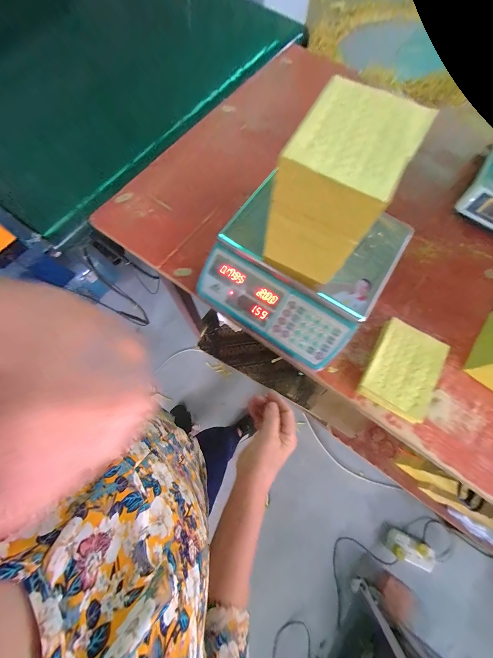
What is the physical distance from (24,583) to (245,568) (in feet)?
0.874

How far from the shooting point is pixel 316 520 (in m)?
1.150

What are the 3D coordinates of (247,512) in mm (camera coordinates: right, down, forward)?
(1, 237, 304)

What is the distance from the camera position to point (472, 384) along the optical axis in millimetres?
456

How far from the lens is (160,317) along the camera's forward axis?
4.321 feet

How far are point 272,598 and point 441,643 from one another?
716 mm

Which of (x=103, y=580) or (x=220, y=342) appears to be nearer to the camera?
(x=103, y=580)

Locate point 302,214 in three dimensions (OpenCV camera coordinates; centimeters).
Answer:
(7.1, -14.5, 29.9)

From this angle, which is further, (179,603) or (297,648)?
(297,648)

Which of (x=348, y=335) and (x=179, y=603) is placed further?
(x=348, y=335)

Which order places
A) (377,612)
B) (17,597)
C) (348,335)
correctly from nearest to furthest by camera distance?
1. (17,597)
2. (348,335)
3. (377,612)

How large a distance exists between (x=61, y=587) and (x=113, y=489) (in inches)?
1.99

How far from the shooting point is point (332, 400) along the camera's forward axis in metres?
0.859

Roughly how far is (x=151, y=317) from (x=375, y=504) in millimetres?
1465

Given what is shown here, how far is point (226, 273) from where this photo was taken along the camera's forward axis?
454 millimetres

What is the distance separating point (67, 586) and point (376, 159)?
419 millimetres

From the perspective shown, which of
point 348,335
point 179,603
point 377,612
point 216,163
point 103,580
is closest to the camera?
point 103,580

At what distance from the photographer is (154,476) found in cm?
22.0

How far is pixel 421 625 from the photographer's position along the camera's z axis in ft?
3.450

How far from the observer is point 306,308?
42.2 cm

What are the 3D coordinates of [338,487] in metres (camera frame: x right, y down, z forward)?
(0.458, 0.794, 1.180)

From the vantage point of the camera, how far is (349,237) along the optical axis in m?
0.298

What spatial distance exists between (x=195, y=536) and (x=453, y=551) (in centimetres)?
160.0
